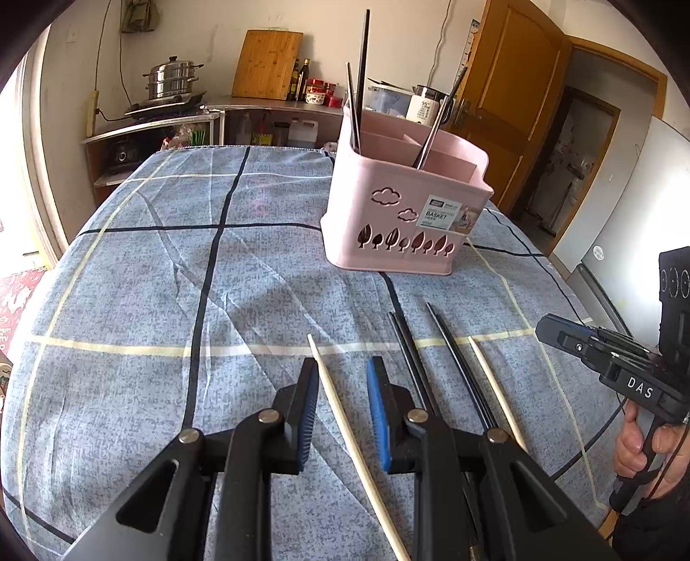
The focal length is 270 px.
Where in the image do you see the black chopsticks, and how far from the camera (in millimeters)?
[414, 358], 196 millimeters

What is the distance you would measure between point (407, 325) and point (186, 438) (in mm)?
189

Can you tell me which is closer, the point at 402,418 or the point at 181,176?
the point at 402,418

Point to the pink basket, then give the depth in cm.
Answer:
[401,216], 22.6 cm

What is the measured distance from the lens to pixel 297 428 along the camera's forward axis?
3.06 inches

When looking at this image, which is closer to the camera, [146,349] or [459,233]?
[146,349]

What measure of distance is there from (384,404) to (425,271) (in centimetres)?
22.0

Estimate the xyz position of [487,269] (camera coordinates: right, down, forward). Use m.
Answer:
(0.195, -0.036, 0.314)

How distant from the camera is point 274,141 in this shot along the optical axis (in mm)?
1268

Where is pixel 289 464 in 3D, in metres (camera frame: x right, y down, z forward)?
(-0.015, 0.050, 0.067)

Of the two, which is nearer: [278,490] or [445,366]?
[278,490]

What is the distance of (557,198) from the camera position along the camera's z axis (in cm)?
268.1

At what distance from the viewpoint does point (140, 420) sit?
117 mm

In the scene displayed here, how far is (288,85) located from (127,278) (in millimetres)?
1421

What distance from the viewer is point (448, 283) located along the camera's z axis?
0.273m

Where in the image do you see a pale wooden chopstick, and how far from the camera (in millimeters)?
[345,427], 150 millimeters

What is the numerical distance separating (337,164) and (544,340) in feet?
0.803

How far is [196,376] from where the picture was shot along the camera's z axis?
15.0 centimetres

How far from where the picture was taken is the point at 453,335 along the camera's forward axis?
224 mm

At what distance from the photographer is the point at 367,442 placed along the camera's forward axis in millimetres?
147
